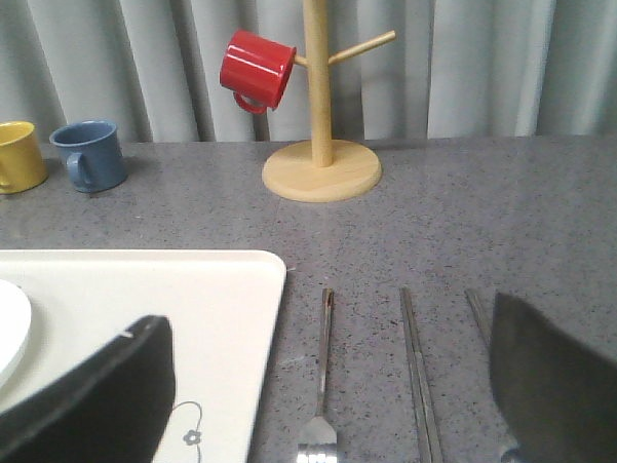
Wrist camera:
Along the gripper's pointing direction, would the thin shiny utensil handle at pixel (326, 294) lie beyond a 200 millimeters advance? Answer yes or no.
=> yes
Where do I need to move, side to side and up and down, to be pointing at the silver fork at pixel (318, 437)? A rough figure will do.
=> left by 8 millimeters, down by 183 millimeters
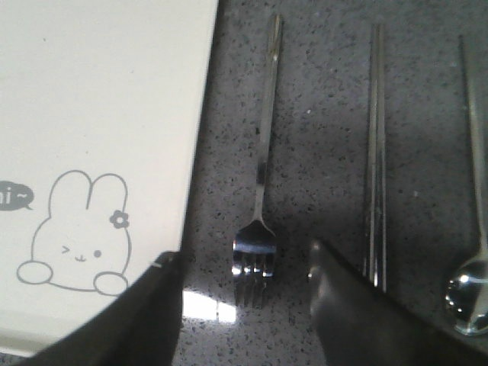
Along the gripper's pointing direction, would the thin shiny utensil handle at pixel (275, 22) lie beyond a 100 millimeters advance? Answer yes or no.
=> yes
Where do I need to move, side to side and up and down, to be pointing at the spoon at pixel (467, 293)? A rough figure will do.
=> right by 123 millimeters, down by 67 millimeters
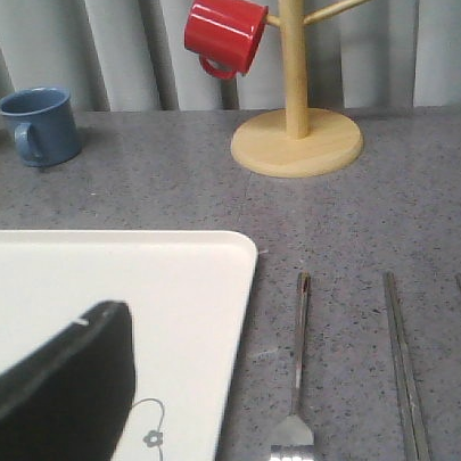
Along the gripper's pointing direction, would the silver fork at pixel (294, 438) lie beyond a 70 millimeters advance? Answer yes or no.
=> yes
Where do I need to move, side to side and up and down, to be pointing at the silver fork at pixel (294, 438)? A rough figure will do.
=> left by 8 millimeters, down by 184 millimeters
